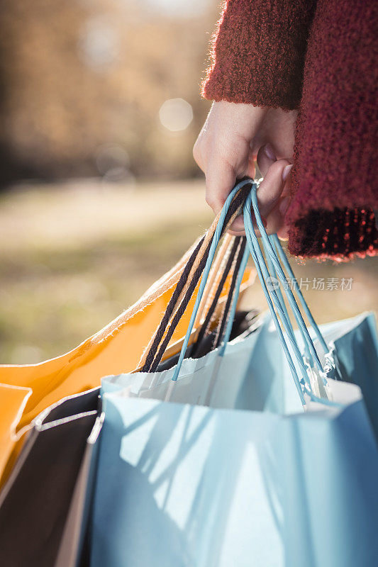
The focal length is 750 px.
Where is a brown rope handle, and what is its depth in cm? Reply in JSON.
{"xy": [189, 288], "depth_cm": 54.0}
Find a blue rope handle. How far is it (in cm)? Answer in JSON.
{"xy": [270, 300], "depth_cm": 54.4}
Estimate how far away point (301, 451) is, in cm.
45.3
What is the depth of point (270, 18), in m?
0.543
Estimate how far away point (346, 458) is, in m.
0.448
